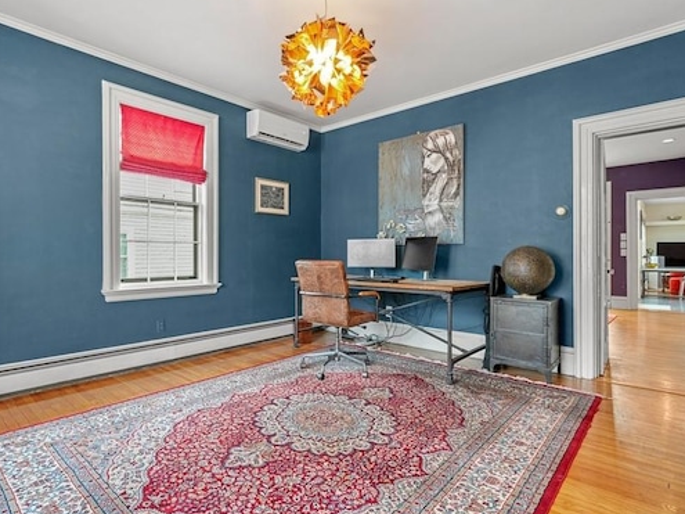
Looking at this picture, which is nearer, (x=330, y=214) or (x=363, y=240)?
(x=363, y=240)

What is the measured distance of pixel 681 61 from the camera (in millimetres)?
3046

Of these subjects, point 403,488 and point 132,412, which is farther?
point 132,412

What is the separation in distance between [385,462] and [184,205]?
310 cm

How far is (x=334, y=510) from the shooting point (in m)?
1.55

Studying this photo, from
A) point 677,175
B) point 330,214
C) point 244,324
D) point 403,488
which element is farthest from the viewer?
point 677,175

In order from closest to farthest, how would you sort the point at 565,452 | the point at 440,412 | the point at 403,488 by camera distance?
the point at 403,488 → the point at 565,452 → the point at 440,412

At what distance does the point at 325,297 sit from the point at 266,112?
232 centimetres

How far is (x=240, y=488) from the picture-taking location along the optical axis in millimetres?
1674

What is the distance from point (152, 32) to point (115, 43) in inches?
16.6

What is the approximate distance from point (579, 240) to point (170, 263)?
3.79 meters

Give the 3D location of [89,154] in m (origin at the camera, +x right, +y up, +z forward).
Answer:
(-2.15, 0.87, 3.11)

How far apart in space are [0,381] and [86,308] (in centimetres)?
74

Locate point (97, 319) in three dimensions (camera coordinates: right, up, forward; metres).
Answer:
(-2.10, -0.53, 3.16)

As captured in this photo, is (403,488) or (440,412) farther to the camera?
(440,412)

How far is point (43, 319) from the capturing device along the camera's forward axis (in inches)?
112

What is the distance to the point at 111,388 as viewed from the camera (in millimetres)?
2908

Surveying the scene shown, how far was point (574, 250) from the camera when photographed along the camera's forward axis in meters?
3.47

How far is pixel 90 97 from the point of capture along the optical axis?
3.12 m

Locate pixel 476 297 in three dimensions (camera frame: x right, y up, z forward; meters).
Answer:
(1.35, -0.41, 4.04)

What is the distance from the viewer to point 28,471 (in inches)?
68.4

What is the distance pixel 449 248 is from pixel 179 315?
9.47 ft

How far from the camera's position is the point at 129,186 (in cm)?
345
